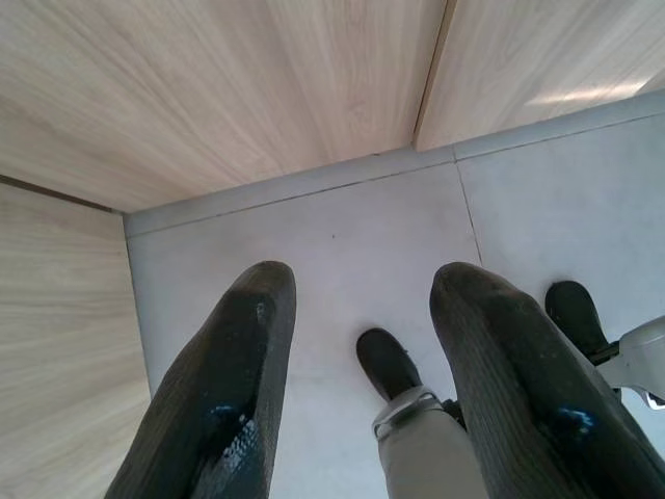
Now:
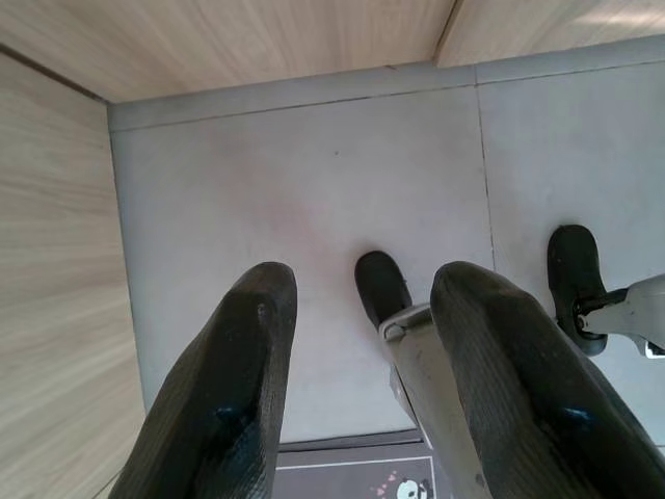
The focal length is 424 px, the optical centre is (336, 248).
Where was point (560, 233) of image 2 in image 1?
[554, 290]
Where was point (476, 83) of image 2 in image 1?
[455, 160]
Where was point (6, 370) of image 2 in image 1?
[36, 484]
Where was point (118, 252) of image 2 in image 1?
[138, 349]
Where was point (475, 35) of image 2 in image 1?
[445, 125]
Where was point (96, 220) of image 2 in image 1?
[116, 323]
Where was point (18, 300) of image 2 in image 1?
[47, 413]
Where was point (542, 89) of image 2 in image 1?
[518, 159]
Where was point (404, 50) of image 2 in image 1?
[384, 141]
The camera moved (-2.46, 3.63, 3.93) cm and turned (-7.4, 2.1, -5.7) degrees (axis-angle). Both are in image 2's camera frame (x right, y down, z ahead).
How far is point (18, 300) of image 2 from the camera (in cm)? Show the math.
Match in image 1: (47, 413)
Lens distortion: small
With the camera's turn undone = (47, 413) rotated by (7.4, -2.1, 5.7) degrees = (23, 327)
Parallax in y = 327 - 300 = 27 px
Pixels from centre = 327 - 248 = 79 px
Depth = (focal length × move down - pixels from centre × move ahead) / parallax = (424 × 3.63 - 79 × 3.93) / 27 = (1539.12 - 310.47) / 27 = 1228.65 / 27 = 45.5 cm
